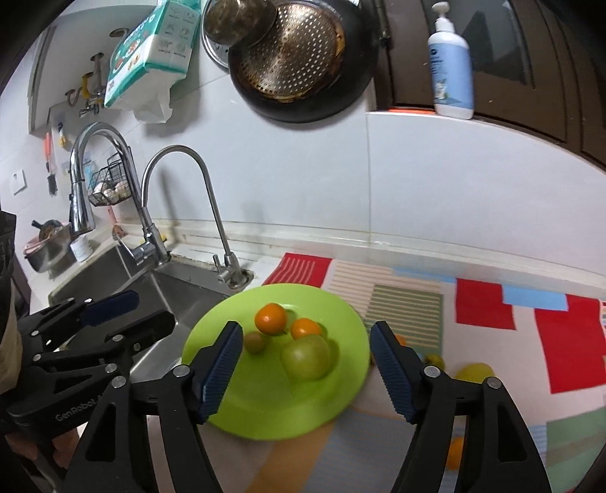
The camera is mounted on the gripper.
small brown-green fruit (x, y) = 255,342
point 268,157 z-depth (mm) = 361
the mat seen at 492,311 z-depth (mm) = 251
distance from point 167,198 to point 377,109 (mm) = 541
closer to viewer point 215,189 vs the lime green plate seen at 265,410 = lime green plate seen at 265,410
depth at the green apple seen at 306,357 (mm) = 206
